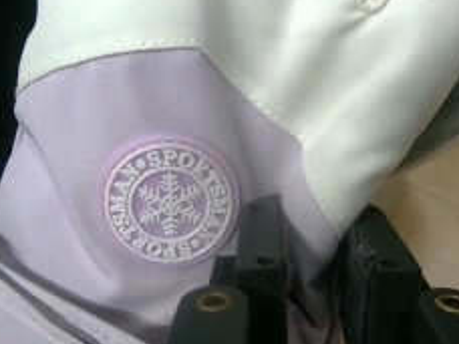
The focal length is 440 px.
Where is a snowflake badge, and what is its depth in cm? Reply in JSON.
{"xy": [170, 206], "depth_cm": 9.2}
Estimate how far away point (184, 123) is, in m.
0.088
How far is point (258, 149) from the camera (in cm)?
9.5
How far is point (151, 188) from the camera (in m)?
0.091
